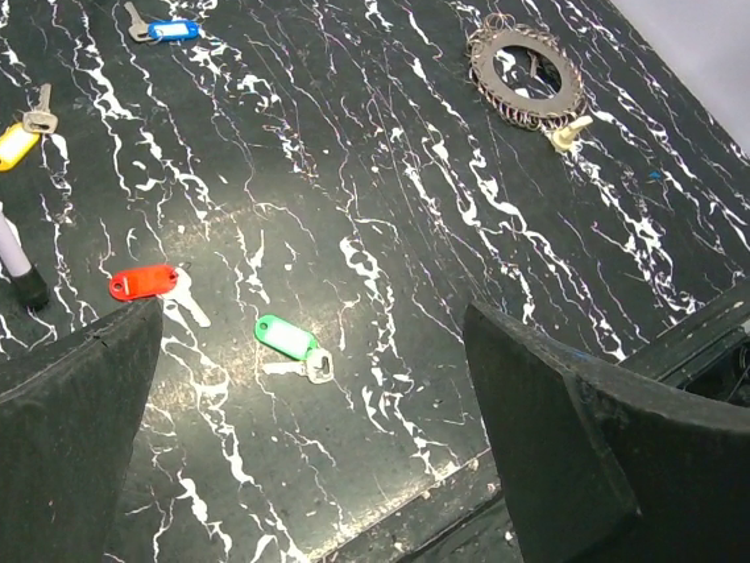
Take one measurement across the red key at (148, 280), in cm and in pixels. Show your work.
Physical size ≈ 4.9 cm
Endpoints: (109, 288), (176, 276)
Apparent size = √((176 − 109)² + (288 − 276)²) = 68 px
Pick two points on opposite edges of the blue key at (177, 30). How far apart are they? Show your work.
Physical size ≈ 4.8 cm
Endpoints: (148, 30), (198, 30)
Apparent size = 198 − 148 = 50 px
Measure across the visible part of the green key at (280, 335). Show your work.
Physical size ≈ 4.6 cm
Endpoints: (256, 323), (310, 350)
Apparent size = √((310 − 256)² + (350 − 323)²) = 60 px
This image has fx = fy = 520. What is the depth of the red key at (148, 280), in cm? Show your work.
Depth = focal length × physical size ÷ apparent size = 520 × 4.9 ÷ 68 = 37.5 cm
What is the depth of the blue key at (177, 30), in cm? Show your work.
Depth = focal length × physical size ÷ apparent size = 520 × 4.8 ÷ 50 = 49.9 cm
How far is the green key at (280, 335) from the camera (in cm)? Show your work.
Depth = focal length × physical size ÷ apparent size = 520 × 4.6 ÷ 60 = 39.9 cm
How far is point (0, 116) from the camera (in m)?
0.416
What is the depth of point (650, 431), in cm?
6.6
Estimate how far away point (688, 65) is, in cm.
69.1
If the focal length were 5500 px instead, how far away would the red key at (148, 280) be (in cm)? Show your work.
Depth = focal length × physical size ÷ apparent size = 5500 × 4.9 ÷ 68 = 396.3 cm
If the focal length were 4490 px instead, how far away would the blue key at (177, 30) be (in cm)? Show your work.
Depth = focal length × physical size ÷ apparent size = 4490 × 4.8 ÷ 50 = 431.0 cm
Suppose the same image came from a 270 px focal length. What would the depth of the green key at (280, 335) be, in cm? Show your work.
Depth = focal length × physical size ÷ apparent size = 270 × 4.6 ÷ 60 = 20.7 cm
